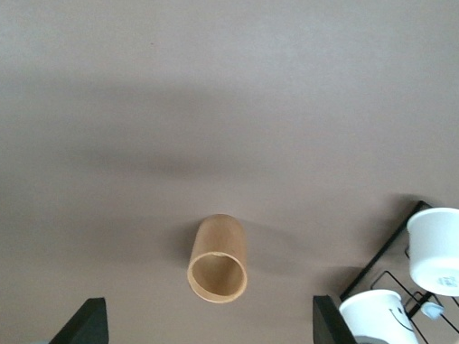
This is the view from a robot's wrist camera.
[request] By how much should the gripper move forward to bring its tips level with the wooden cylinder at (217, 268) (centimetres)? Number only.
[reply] 37.3
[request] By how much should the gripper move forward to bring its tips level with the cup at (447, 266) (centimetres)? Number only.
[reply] 25.8
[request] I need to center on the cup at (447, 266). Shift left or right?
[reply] right
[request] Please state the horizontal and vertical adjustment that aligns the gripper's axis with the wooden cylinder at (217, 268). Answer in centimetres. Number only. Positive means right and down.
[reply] -1.3, 13.5
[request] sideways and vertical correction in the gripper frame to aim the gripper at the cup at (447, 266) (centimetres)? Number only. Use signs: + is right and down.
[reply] 28.0, 8.8
